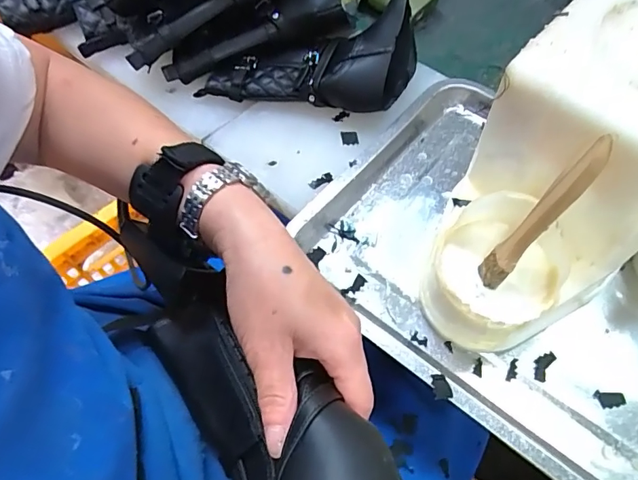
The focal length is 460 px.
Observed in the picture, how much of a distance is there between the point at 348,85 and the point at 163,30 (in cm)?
18.3

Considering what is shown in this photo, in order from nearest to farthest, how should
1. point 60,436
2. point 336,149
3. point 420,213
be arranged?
point 60,436 < point 420,213 < point 336,149

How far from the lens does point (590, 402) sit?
0.325m

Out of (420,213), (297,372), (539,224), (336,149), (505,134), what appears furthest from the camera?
(336,149)

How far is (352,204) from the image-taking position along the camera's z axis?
418mm

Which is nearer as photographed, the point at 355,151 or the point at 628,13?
the point at 628,13

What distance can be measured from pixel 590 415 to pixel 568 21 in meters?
0.269

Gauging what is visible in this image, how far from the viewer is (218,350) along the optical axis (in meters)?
0.295

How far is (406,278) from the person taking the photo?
375 millimetres

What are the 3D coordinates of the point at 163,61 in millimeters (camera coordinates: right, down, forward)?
(-156, -181, 478)

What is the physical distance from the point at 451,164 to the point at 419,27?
290 millimetres

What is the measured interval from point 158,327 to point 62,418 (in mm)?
126

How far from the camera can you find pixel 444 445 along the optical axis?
1.289 feet

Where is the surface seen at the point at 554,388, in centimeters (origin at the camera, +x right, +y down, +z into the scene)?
(17.4, 10.9, 33.3)

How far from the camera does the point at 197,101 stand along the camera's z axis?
0.488m

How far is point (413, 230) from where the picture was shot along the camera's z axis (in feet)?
1.325

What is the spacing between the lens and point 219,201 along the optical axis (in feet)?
0.830

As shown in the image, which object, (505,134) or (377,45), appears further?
(377,45)

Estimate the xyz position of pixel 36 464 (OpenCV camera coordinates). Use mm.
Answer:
(-104, 83, 181)

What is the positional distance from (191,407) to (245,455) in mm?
61

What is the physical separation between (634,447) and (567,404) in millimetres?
49

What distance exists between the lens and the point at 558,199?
0.865ft
